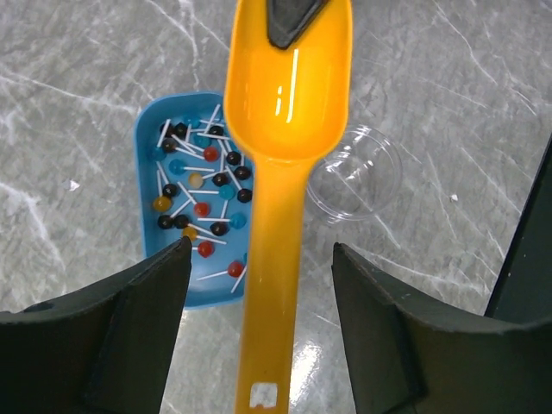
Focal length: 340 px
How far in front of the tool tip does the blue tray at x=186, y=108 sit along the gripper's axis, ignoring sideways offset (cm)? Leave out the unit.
19.7
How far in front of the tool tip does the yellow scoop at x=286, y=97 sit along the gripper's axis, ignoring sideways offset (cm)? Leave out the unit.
7.7
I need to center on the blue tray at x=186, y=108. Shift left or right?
left
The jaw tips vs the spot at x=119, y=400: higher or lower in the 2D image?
higher
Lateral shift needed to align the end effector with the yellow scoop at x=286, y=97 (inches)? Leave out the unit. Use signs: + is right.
0.4
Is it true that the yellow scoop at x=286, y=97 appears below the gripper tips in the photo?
no
